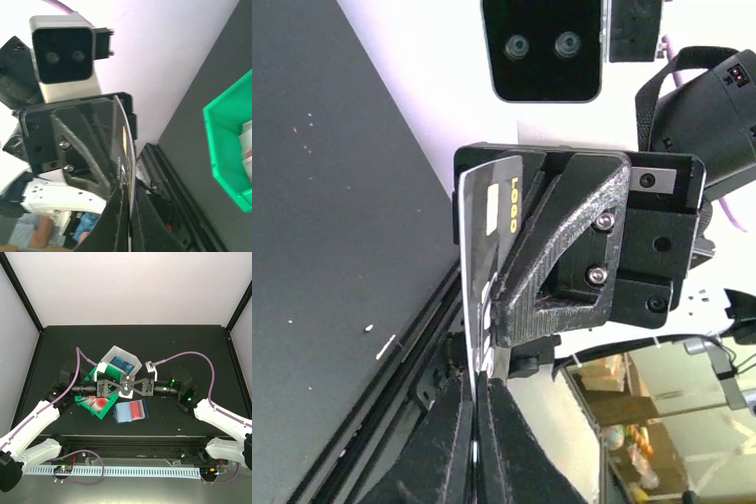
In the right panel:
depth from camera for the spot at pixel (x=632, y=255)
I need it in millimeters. 175 millimeters
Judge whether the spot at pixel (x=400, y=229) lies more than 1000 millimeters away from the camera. no
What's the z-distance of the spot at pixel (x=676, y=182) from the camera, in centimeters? 16.4 centimeters
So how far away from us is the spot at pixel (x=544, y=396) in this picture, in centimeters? 75.2 centimeters
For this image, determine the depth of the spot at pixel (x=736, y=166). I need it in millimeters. 215 millimeters
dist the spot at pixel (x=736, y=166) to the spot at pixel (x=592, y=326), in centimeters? 12.7 centimeters
